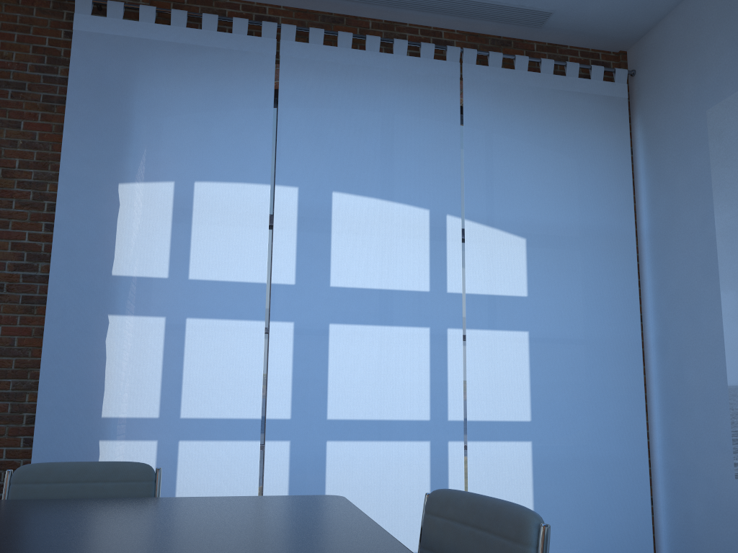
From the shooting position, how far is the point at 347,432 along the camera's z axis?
4116mm

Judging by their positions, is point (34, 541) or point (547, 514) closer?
point (34, 541)

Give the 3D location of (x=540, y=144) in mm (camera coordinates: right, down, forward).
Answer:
(1278, -1173, 4748)

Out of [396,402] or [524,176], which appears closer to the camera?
[396,402]

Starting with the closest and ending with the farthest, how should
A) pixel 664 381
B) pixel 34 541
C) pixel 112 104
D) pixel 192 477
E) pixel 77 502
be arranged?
pixel 34 541 → pixel 77 502 → pixel 192 477 → pixel 112 104 → pixel 664 381

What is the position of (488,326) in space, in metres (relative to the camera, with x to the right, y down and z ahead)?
(0.83, 0.17, 4.43)

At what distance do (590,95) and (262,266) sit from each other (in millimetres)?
2849

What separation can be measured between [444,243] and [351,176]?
0.79 metres

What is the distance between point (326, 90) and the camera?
4.46 metres

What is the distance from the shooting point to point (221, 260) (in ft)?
13.5

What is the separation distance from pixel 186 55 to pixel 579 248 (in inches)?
121

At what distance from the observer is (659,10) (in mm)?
4604

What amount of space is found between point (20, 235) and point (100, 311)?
698mm

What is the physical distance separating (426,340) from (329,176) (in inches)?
51.3

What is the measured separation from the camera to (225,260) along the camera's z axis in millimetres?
4126

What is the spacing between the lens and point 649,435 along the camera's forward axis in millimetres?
4632

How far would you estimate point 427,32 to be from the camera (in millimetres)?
4817

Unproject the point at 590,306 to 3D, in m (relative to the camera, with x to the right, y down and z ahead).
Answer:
(1.60, 0.03, 4.62)

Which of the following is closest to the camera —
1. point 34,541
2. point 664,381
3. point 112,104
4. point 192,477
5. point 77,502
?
point 34,541

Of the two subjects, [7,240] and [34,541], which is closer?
[34,541]

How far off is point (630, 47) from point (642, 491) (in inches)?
134

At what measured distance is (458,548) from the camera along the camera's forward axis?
1.66 m

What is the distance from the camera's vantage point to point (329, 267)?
14.0ft
